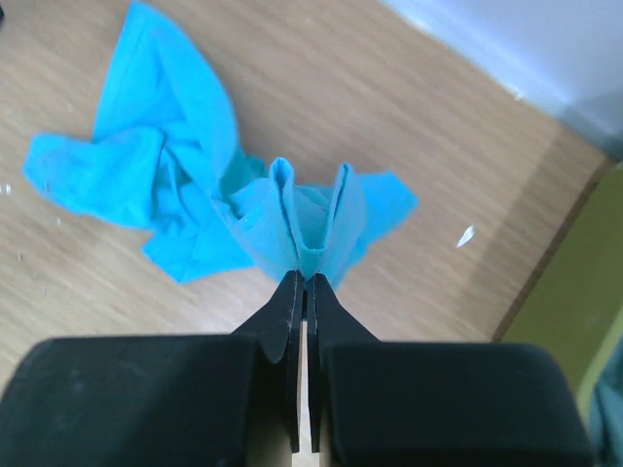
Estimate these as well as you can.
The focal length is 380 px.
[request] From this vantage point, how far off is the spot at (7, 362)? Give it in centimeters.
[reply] 40.4 centimeters
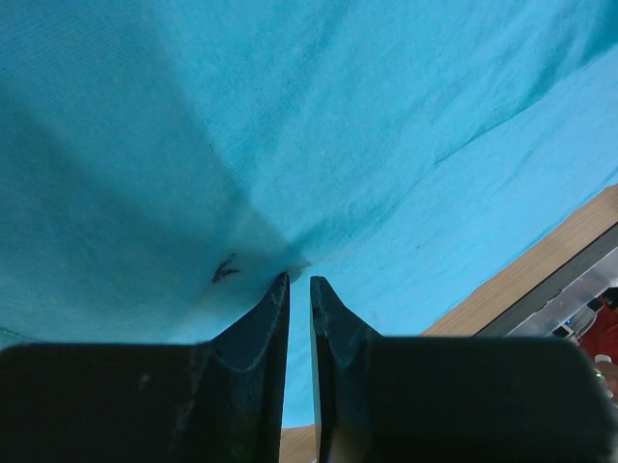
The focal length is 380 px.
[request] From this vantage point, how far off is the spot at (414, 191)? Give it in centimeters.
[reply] 15.9 centimeters
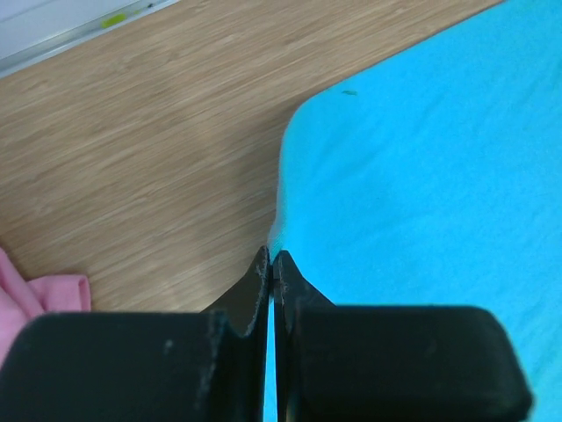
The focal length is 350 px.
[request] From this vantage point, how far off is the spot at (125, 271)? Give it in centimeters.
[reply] 24.5 centimeters
